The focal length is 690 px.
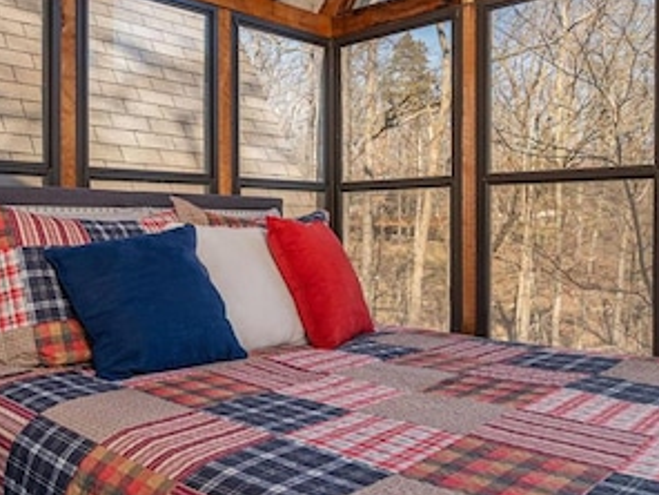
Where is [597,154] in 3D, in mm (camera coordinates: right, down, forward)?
(1122, -400, 3226)

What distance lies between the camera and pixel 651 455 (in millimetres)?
1266

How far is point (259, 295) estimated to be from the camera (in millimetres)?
2311

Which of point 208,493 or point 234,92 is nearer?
point 208,493

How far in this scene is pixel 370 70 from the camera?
3.88m

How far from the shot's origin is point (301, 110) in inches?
152

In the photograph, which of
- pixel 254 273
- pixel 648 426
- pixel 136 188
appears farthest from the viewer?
pixel 136 188

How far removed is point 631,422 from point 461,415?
1.04 ft

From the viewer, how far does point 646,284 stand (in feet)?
10.2

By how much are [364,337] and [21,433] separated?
4.76ft

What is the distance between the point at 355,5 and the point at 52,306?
2.77 metres

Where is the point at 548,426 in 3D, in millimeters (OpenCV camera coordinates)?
(408, 344, 1432)

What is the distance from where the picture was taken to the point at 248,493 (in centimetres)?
100

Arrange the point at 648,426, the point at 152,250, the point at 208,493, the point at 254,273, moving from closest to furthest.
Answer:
the point at 208,493 → the point at 648,426 → the point at 152,250 → the point at 254,273

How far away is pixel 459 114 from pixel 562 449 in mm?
2459

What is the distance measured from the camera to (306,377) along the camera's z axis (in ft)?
6.00

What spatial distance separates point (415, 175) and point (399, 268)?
50 cm

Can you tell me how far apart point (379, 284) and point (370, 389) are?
2.13 meters

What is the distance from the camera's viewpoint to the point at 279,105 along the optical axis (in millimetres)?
3727

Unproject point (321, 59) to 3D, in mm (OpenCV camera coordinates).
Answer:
(-63, -1067, 3964)

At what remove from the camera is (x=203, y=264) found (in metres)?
2.21

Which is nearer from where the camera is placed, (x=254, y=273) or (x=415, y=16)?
(x=254, y=273)
